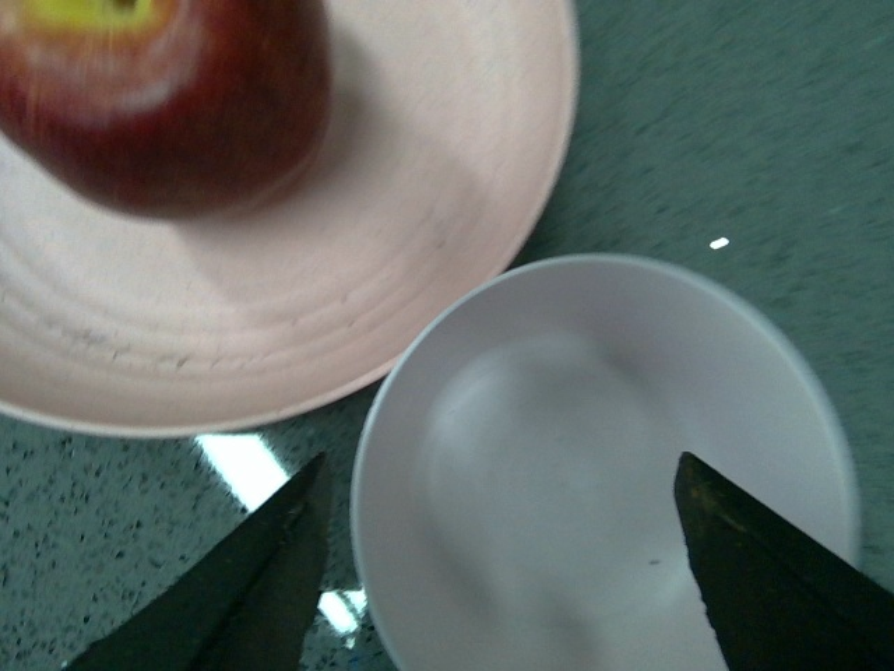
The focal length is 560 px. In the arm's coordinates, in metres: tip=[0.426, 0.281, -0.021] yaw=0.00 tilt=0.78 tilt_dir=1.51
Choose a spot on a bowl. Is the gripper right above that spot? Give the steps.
Bowl: at (421, 365)
Going straight down, the gripper lands at: (459, 475)
Gap right in the picture ≈ -0.013 m
Gap up in the picture ≈ 0.024 m
Picture right, in the arm's axes = (cos(yaw), sin(yaw)) = (cos(0.00), sin(0.00)) = (1.000, 0.000)
Picture up, in the arm's axes = (-sin(yaw), cos(yaw)) = (0.000, 1.000)
Move = gap right × picture right + gap up × picture up = -0.013 × (1.000, 0.000) + 0.024 × (0.000, 1.000) = (-0.013, 0.024) m
Goal = tip + move = (0.426, 0.281) + (-0.013, 0.024) = (0.413, 0.305) m
Distance to move = √((-0.013)² + 0.024²) = 0.027 m
Lined up (within 0.02 m)? 0.027 ≥ 0.02, so no
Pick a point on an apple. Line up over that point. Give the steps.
Apple: at (166, 97)
Going straight down, the gripper lands at: (459, 475)
Gap right in the picture ≈ -0.067 m
Gap up in the picture ≈ 0.073 m
Picture right, in the arm's axes = (cos(yaw), sin(yaw)) = (cos(0.00), sin(0.00)) = (1.000, 0.000)
Picture up, in the arm's axes = (-sin(yaw), cos(yaw)) = (0.000, 1.000)
Move = gap right × picture right + gap up × picture up = -0.067 × (1.000, 0.000) + 0.073 × (0.000, 1.000) = (-0.067, 0.073) m
Goal = tip + move = (0.426, 0.281) + (-0.067, 0.073) = (0.359, 0.354) m
Distance to move = √((-0.067)² + 0.073²) = 0.099 m
Already lined up (within 0.02 m)? 0.099 ≥ 0.02, so no
